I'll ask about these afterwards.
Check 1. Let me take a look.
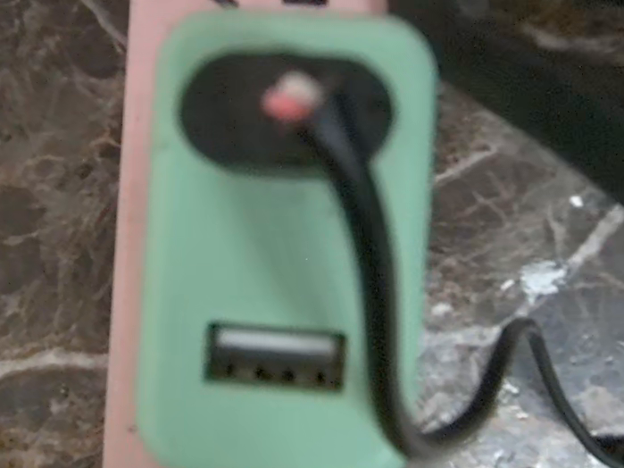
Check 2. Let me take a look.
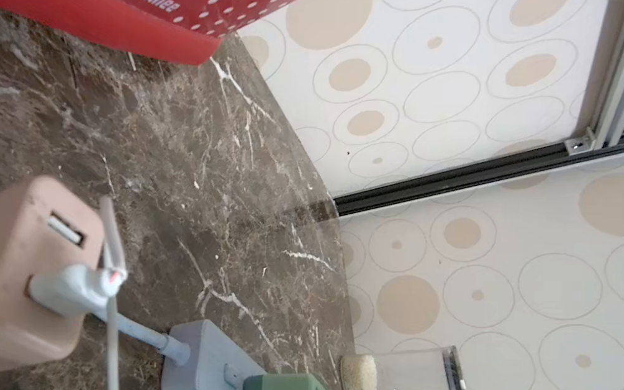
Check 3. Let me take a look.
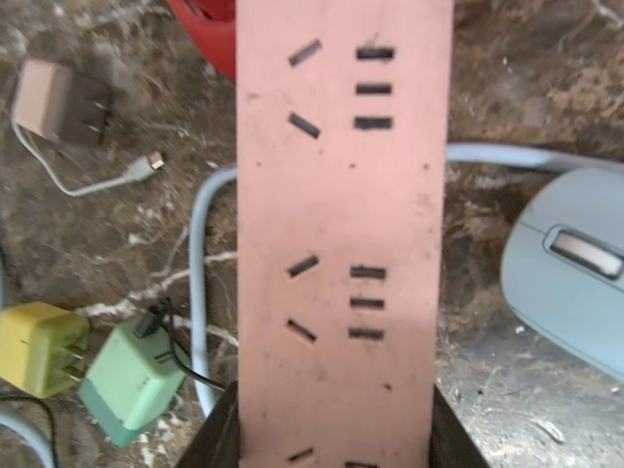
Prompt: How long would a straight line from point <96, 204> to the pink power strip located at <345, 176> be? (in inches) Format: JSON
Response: {"value_in": 8.3}

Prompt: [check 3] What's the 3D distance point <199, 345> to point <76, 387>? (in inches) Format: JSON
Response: {"value_in": 4.4}

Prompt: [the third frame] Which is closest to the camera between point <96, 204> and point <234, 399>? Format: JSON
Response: {"value": "point <234, 399>"}

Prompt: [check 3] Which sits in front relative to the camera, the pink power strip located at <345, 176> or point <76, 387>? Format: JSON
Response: {"value": "pink power strip located at <345, 176>"}

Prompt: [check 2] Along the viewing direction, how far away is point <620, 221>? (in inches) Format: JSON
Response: {"value_in": 32.2}

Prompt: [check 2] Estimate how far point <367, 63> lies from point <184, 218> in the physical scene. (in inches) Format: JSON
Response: {"value_in": 17.4}

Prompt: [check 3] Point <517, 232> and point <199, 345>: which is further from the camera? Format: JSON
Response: {"value": "point <199, 345>"}

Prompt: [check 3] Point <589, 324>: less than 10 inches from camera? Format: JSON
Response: {"value": true}

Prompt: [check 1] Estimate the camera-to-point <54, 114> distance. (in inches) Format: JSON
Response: {"value_in": 5.0}

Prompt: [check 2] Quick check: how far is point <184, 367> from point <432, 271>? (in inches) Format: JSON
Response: {"value_in": 27.5}

